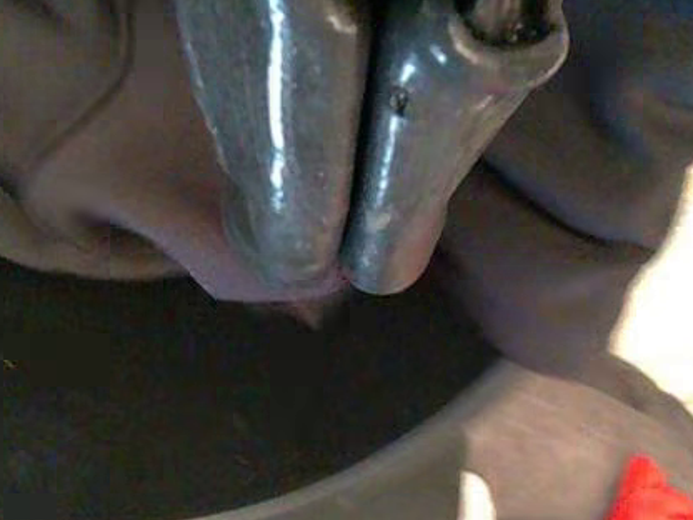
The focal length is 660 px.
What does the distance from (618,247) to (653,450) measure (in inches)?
24.89

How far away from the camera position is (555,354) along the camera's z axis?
0.553 feet

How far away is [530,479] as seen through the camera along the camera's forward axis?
599mm

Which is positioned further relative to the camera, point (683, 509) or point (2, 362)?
point (683, 509)

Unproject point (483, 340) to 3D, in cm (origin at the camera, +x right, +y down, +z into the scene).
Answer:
(3.6, 2.2, 18.0)

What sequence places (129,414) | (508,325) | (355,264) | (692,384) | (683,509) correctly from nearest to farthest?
(355,264) < (508,325) < (129,414) < (683,509) < (692,384)

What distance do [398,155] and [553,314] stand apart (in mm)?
108

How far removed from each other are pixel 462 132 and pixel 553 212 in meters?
0.096

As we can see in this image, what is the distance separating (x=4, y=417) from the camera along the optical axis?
221 mm

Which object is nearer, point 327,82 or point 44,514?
point 327,82

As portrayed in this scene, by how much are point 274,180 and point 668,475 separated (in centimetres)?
73.0

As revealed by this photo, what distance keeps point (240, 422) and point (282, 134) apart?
0.599 feet

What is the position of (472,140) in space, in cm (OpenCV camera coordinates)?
(1.2, -1.1, 6.7)

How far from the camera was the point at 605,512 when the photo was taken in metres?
0.626

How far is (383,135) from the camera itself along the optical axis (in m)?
0.066

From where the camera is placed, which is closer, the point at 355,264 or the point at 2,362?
the point at 355,264

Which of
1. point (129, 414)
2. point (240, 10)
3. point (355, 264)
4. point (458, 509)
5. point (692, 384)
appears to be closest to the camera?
point (240, 10)

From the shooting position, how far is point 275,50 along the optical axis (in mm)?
59

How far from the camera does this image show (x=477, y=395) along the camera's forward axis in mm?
175

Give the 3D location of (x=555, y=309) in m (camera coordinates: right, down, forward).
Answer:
(0.050, 0.012, 0.162)

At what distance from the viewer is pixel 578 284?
0.158 meters

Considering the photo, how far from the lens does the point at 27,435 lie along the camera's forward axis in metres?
0.220
